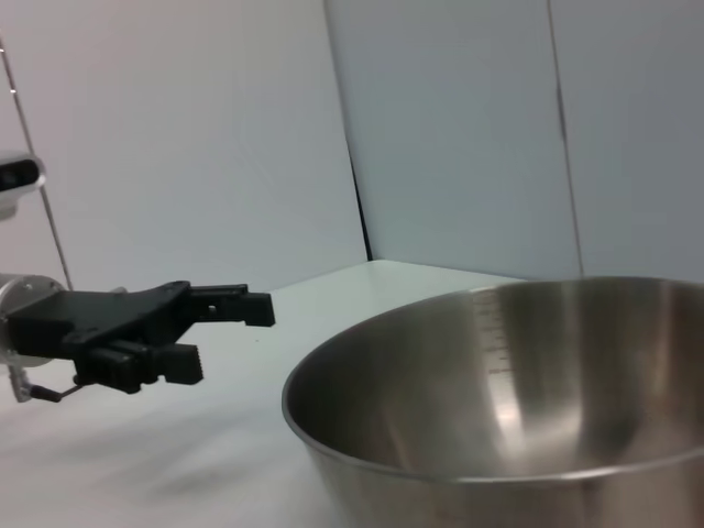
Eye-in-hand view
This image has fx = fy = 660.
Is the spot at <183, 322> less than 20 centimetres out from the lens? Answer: no
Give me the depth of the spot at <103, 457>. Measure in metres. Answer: approximately 0.49 metres
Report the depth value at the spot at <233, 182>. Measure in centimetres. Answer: approximately 89 centimetres
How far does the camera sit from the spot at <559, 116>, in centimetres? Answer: approximately 64 centimetres
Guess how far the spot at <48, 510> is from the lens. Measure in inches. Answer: approximately 17 inches
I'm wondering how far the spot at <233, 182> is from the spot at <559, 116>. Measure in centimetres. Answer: approximately 44 centimetres
